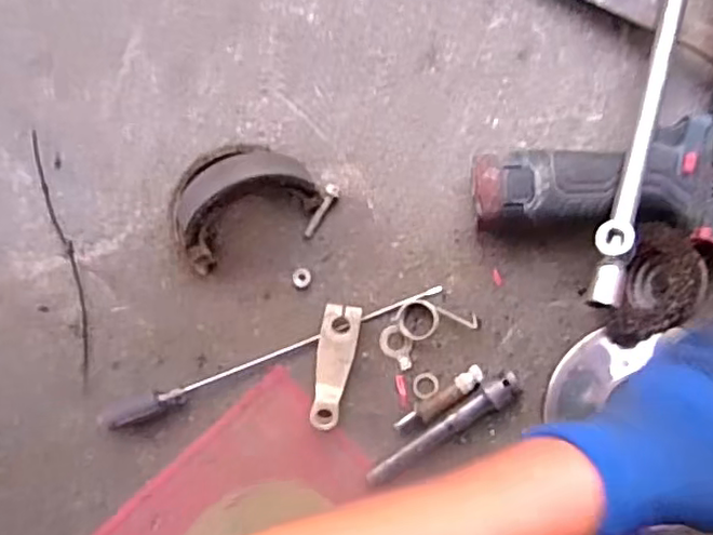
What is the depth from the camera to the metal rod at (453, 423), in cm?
48.5
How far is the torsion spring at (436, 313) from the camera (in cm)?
48.3
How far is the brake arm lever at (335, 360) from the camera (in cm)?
47.8
